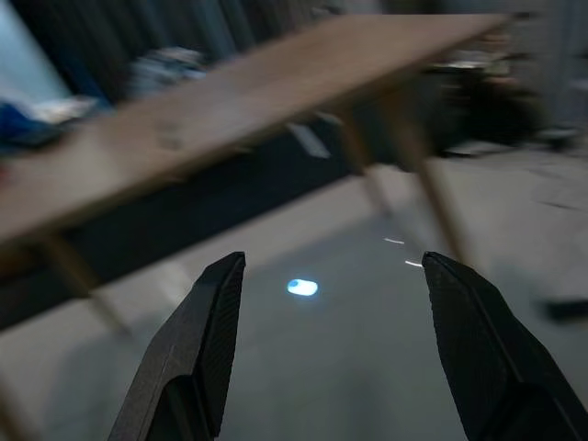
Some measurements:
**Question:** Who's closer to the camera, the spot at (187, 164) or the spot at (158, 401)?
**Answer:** The spot at (158, 401).

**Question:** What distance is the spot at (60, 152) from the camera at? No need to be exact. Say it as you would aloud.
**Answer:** Eight hundred thirty millimetres.

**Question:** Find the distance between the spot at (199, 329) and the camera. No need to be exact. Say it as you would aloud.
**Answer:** Seventy-four millimetres.

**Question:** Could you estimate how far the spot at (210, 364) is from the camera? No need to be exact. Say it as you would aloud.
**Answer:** Seventy-four millimetres.

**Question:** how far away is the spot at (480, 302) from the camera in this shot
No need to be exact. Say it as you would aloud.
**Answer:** Eighty-three millimetres.

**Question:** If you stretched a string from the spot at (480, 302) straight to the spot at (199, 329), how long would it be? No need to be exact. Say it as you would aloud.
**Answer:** Sixty-one millimetres.

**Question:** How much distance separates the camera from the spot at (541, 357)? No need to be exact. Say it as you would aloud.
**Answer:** Sixty-five millimetres.

